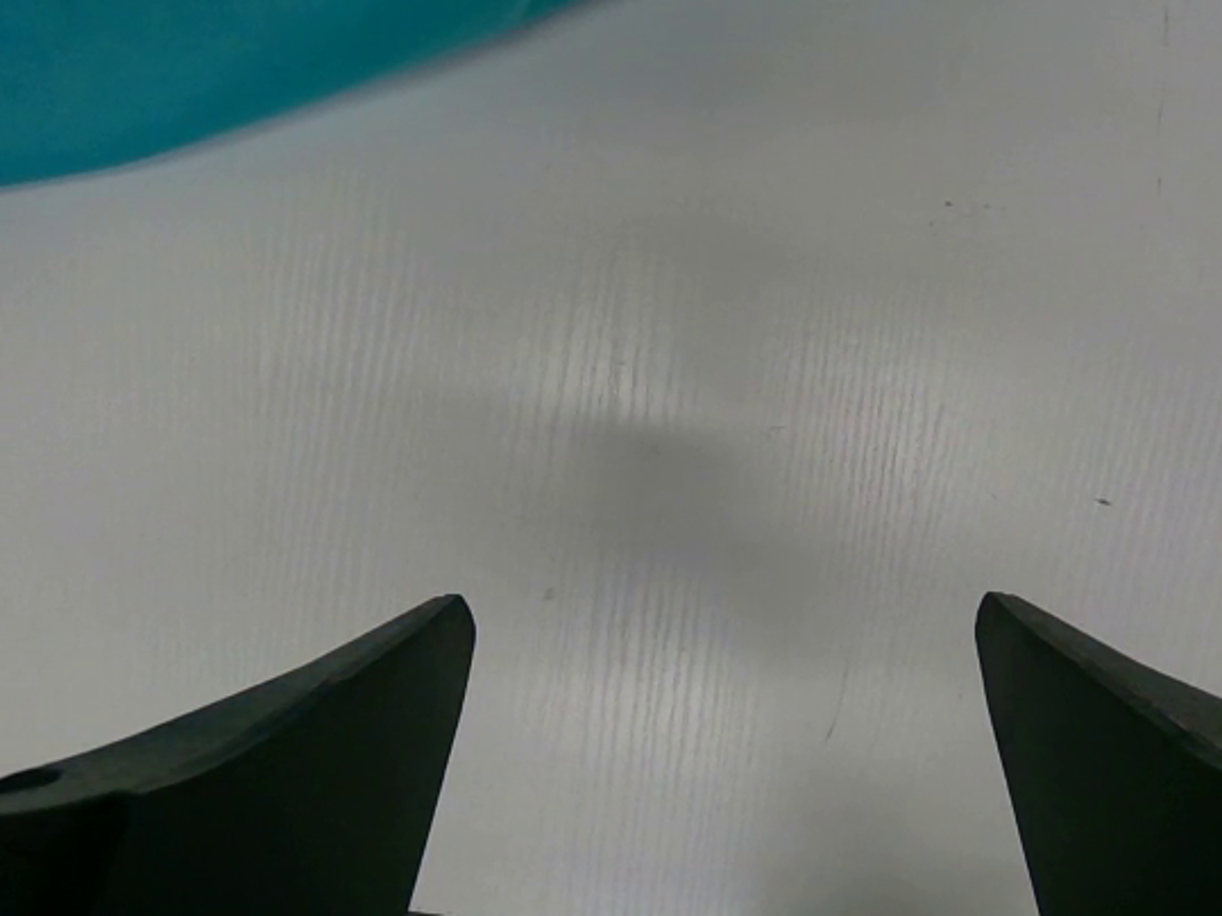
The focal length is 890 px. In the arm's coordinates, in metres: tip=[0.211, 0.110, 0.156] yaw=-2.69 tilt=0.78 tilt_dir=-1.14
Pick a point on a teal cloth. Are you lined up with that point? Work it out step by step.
Teal cloth: pixel (132, 62)
Where the gripper would land if lowered straight down: (714, 523)
Error right in the image ≈ -0.174 m
Error up in the image ≈ 0.142 m
Image right, in the arm's axes = (cos(yaw), sin(yaw)) = (cos(-2.69), sin(-2.69)) = (-0.900, -0.436)
Image up, in the arm's axes = (-sin(yaw), cos(yaw)) = (0.436, -0.900)
Move = error right × image right + error up × image up = -0.174 × (-0.900, -0.436) + 0.142 × (0.436, -0.900) = (0.219, -0.052) m
Goal = tip + move = (0.211, 0.110) + (0.219, -0.052) = (0.430, 0.058) m
Distance to move = √(0.219² + (-0.052)²) = 0.225 m
Lined up (within 0.02 m)? 0.225 ≥ 0.02, so no
